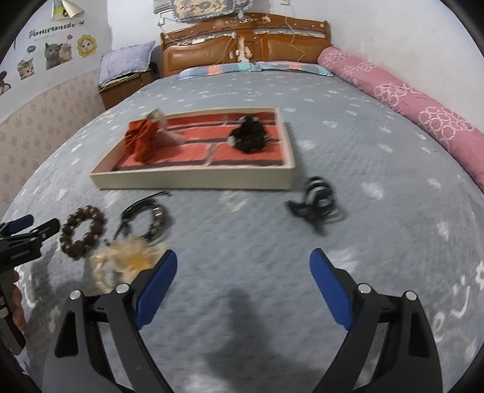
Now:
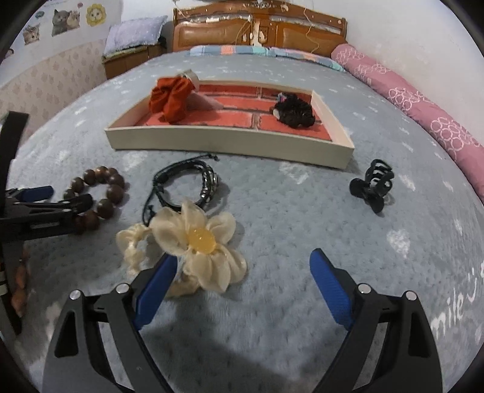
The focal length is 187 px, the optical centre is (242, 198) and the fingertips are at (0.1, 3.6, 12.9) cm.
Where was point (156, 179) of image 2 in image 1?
[123, 216]
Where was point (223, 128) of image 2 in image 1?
[175, 167]
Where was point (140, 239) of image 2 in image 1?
[106, 261]
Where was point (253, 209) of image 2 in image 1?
[186, 237]
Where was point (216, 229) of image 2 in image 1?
[152, 255]
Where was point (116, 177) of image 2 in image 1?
[97, 214]
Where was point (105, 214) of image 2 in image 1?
[90, 243]
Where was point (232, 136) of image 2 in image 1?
[181, 174]
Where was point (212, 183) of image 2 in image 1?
[157, 218]
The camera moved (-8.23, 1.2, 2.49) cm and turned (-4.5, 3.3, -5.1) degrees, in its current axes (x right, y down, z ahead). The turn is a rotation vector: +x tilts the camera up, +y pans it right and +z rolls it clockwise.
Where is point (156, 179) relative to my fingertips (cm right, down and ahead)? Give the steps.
In image 1: (123, 216)
Lens distortion: too large to triangulate
Estimated depth ≈ 17.4 cm
Right of the camera ≈ -8.7 cm
Down from the camera ≈ -1.9 cm
Offset = (right, down, depth) - fingertips = (-8.7, -1.9, 17.4) - (0.1, 3.6, 12.9) = (-8.8, -5.5, 4.5) cm
Between the fingers? no
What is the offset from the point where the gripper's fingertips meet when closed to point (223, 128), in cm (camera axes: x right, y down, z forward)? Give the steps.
In image 1: (175, 167)
Lens distortion: too large to triangulate
Estimated depth ≈ 19.0 cm
Right of the camera ≈ -2.1 cm
Down from the camera ≈ -7.5 cm
Offset = (right, down, depth) - fingertips = (-2.1, -7.5, 19.0) - (0.1, 3.6, 12.9) = (-2.2, -11.1, 6.1) cm
Between the fingers? no
